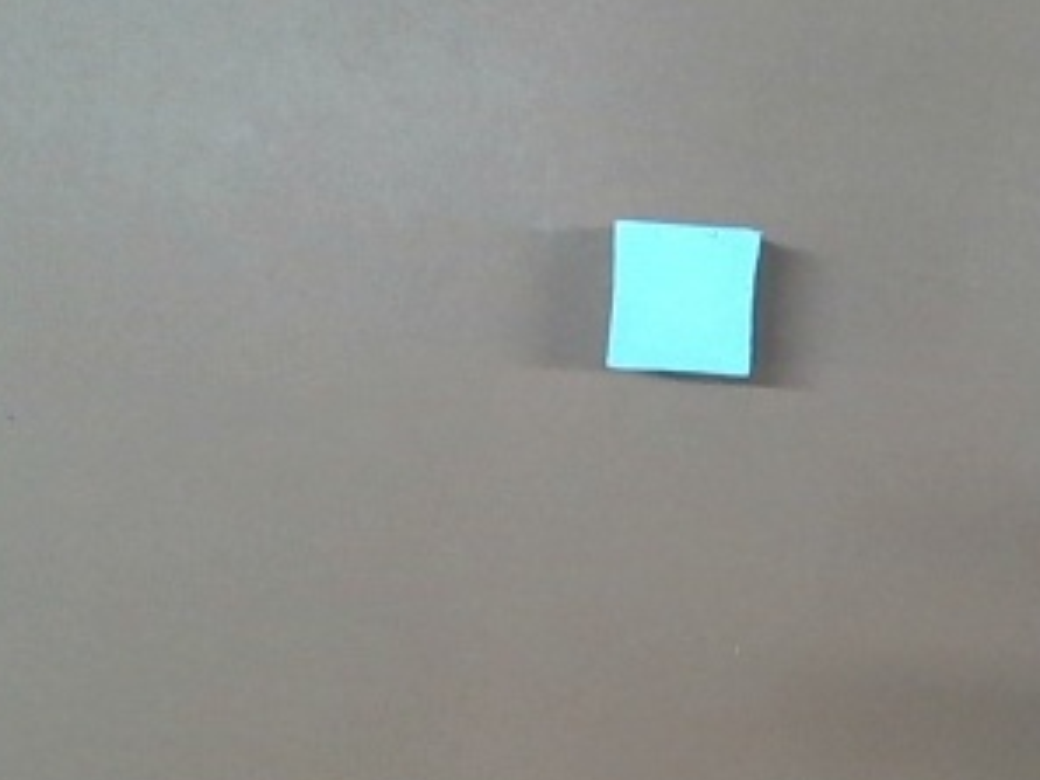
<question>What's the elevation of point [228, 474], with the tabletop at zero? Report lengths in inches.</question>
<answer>0.0 inches.</answer>
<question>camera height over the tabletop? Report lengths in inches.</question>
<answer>24.1 inches.</answer>
